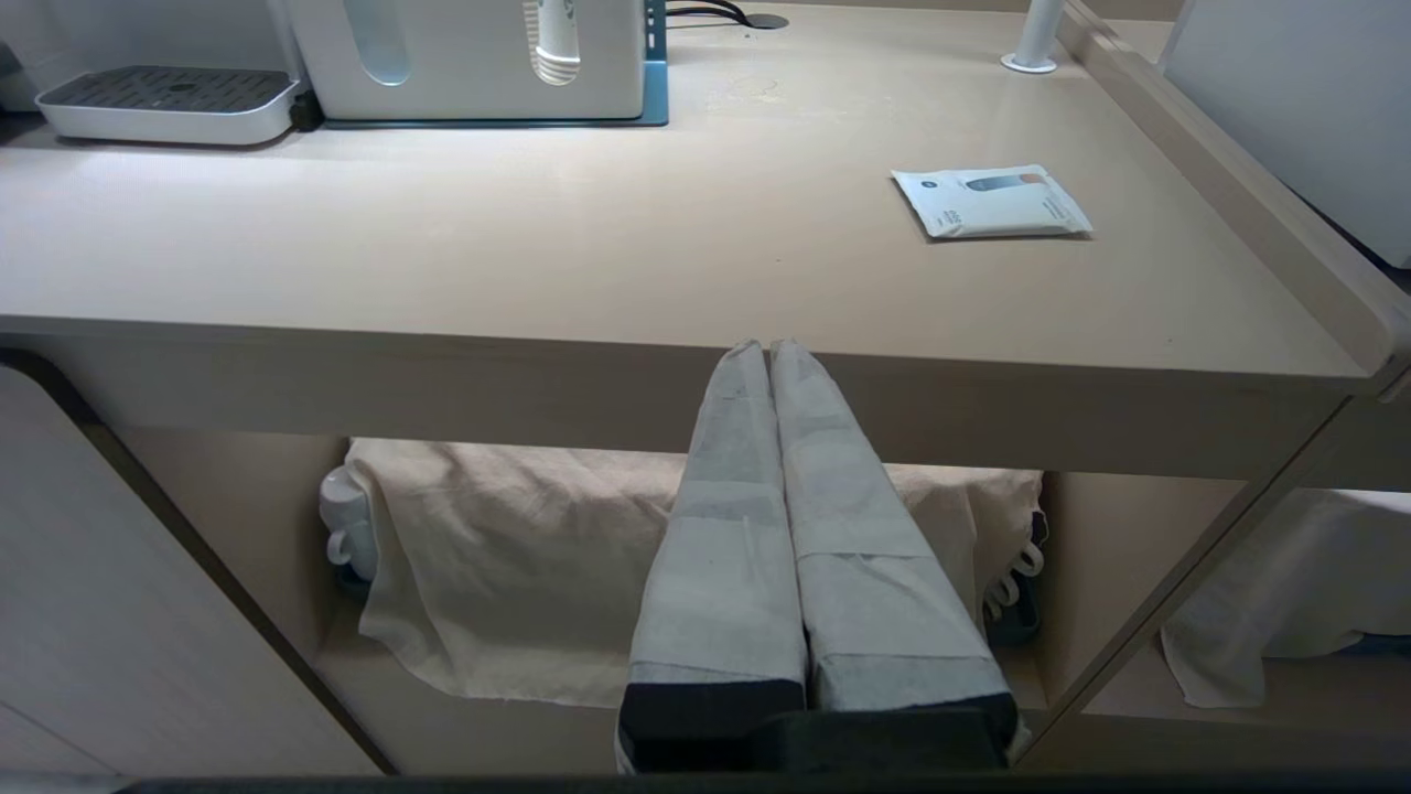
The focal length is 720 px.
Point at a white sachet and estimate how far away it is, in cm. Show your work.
Location: (997, 202)
Opposite edges: (913, 206), (1072, 198)
Size in the image = sqrt((1072 - 913)^2 + (206 - 198)^2) = 159 px
Actual size: about 12.0 cm
Distance from the camera = focal length * actual size / size in the image = 720 * 12.0 / 159 = 54.3 cm
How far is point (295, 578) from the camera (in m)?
0.74
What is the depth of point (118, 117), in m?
0.57
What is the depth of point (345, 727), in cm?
86.8
